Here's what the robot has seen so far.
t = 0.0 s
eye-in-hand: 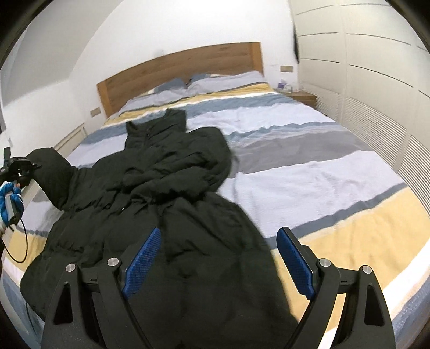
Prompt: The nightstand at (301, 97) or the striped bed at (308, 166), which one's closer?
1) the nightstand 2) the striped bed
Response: 2)

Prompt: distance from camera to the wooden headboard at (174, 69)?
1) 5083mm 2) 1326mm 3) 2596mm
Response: 2)

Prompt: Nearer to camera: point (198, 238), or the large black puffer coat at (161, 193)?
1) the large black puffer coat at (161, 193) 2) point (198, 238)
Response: 2)

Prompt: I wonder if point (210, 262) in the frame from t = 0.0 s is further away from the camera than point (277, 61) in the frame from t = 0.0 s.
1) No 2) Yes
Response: 1)

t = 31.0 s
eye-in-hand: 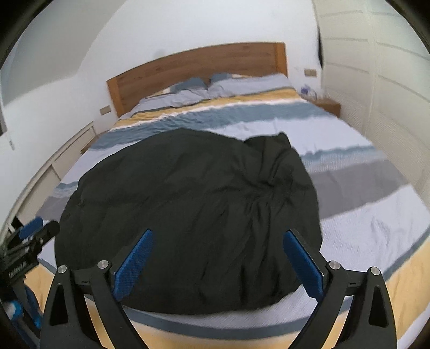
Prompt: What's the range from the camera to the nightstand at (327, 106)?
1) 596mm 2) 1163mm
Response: 2)

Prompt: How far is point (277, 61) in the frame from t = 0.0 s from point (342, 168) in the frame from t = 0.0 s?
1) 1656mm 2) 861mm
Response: 1)

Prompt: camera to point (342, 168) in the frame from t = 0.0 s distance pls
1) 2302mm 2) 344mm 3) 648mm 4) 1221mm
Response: 2)

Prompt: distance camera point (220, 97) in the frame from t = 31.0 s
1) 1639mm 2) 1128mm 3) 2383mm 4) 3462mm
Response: 2)

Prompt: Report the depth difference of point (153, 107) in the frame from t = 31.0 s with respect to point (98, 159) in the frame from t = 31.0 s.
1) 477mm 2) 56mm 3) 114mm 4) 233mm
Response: 1)

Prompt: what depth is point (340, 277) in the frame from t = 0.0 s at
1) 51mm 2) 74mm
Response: 1)

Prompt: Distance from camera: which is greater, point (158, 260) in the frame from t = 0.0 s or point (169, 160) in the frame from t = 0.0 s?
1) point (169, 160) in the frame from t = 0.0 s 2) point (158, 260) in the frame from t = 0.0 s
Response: 1)

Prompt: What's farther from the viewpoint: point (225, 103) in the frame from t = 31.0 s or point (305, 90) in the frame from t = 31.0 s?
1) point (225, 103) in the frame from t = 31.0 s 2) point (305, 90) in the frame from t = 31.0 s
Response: 2)

